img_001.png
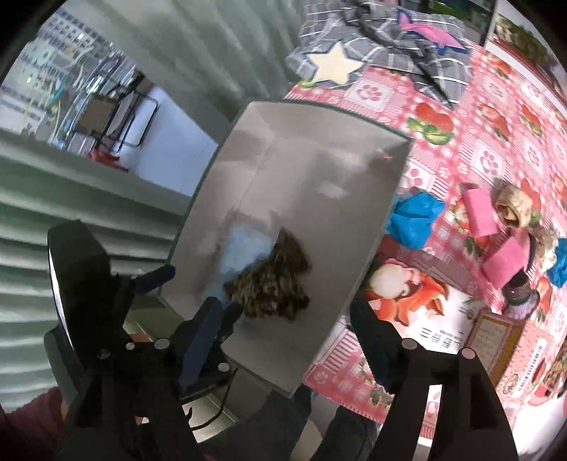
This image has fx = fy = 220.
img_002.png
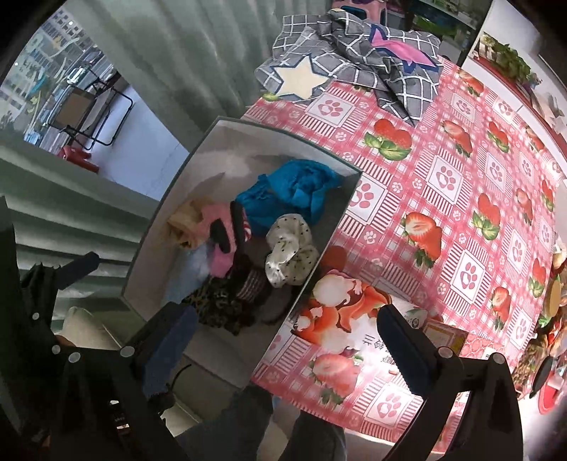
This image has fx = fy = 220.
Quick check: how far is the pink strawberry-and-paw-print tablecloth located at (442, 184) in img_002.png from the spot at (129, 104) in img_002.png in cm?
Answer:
205
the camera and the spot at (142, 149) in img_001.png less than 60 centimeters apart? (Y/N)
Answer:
N
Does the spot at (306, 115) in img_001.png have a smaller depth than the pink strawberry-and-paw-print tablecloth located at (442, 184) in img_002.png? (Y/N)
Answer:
Y
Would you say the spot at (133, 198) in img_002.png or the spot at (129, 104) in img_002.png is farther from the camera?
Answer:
spot at (129, 104) in img_002.png
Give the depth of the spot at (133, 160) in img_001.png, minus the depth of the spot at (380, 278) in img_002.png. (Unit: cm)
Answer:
102
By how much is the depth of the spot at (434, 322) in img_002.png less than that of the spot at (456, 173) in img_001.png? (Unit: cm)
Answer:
4
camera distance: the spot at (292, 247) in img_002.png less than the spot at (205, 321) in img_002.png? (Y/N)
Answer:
Y
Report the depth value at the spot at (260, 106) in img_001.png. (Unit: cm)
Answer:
24
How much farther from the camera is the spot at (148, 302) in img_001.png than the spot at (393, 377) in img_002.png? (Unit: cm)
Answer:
45
